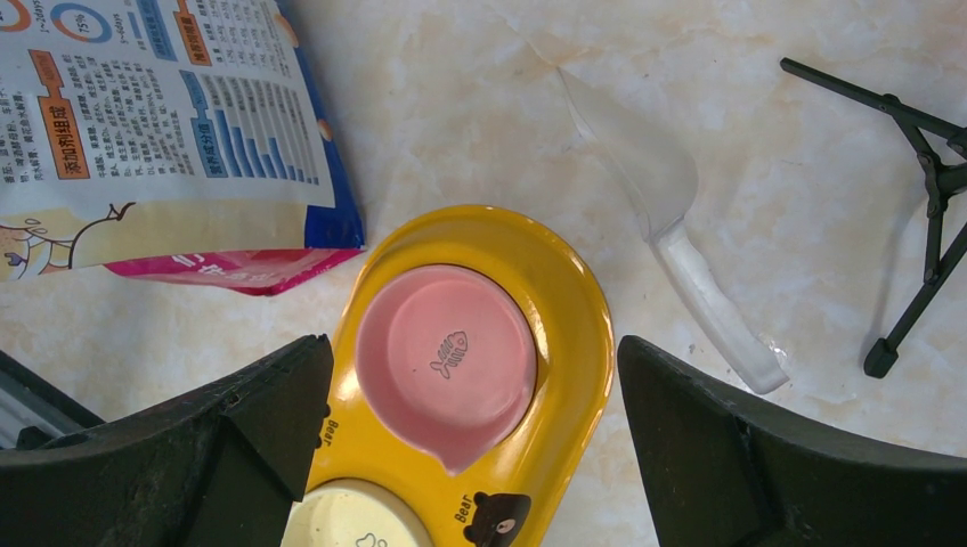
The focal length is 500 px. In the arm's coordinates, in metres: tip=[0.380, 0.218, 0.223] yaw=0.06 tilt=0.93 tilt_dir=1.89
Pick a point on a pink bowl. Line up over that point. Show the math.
Pink bowl: at (445, 341)
Spot straight below the gripper: (562, 314)
Gap right in the image ≈ -0.088 m
Gap up in the image ≈ -0.023 m
Image right, in the arm's axes = (cos(yaw), sin(yaw)) = (cos(0.06), sin(0.06)) = (0.998, 0.060)
Image up, in the arm's axes = (-sin(yaw), cos(yaw)) = (-0.060, 0.998)
Move = gap right * image right + gap up * image up = -0.088 * (0.998, 0.060) + (-0.023) * (-0.060, 0.998) = (-0.086, -0.028) m
New position = tip + move = (0.380, 0.218) + (-0.086, -0.028) = (0.294, 0.190) m
Distance to move = sqrt((-0.086)^2 + (-0.028)^2) = 0.090 m
Already lined up (within 0.02 m)? 0.090 >= 0.02, so no
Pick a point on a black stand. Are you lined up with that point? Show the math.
Black stand: at (944, 182)
Spot straight below the gripper: (562, 314)
Gap right in the image ≈ 0.201 m
Gap up in the image ≈ 0.073 m
Image right, in the arm's axes = (cos(yaw), sin(yaw)) = (cos(0.06), sin(0.06)) = (0.998, 0.060)
Image up, in the arm's axes = (-sin(yaw), cos(yaw)) = (-0.060, 0.998)
Move = gap right * image right + gap up * image up = 0.201 * (0.998, 0.060) + 0.073 * (-0.060, 0.998) = (0.196, 0.085) m
New position = tip + move = (0.380, 0.218) + (0.196, 0.085) = (0.576, 0.303) m
Distance to move = sqrt(0.196^2 + 0.085^2) = 0.214 m
Lined up (within 0.02 m)? 0.214 >= 0.02, so no
